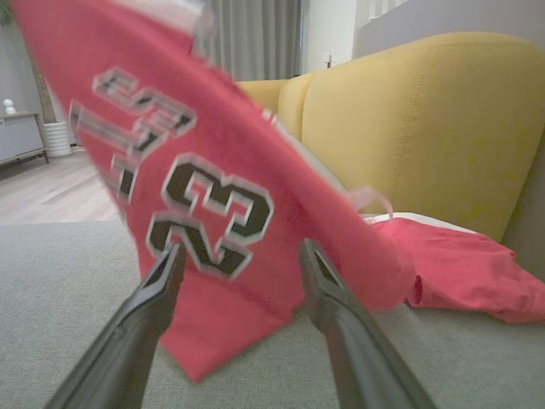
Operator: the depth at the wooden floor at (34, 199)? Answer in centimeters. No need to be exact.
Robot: 161
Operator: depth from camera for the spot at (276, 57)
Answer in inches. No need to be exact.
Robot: 132
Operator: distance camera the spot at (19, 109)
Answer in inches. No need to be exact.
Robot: 100
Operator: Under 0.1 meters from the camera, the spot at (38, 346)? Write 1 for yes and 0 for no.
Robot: 0
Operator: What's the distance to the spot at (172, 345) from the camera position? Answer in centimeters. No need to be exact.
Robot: 20
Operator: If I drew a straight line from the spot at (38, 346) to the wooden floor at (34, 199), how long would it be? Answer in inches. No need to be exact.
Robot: 76
